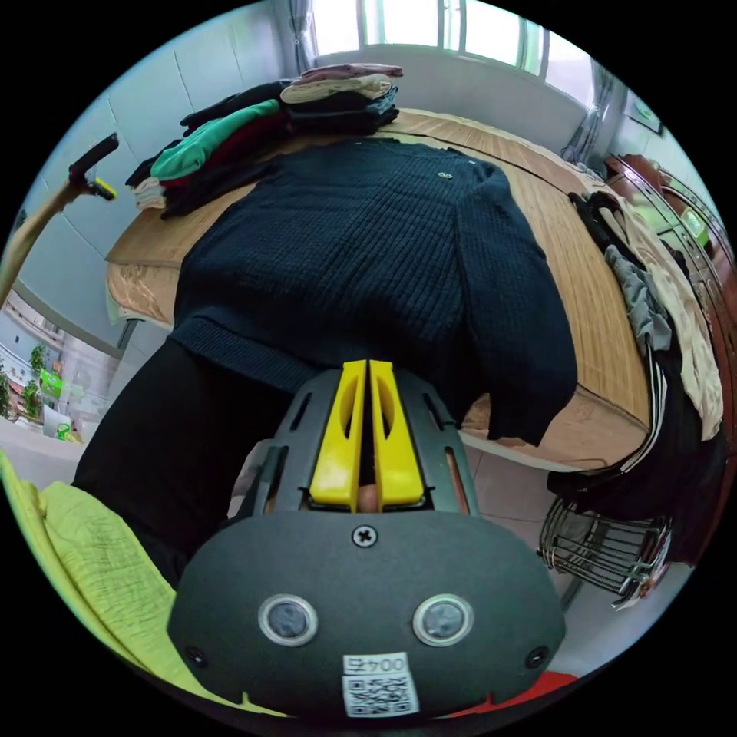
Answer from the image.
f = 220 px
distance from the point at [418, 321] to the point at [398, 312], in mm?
Around 19 millimetres, point to point.
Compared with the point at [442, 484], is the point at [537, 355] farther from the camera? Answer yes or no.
yes
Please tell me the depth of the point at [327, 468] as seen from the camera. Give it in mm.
Close to 66 millimetres.
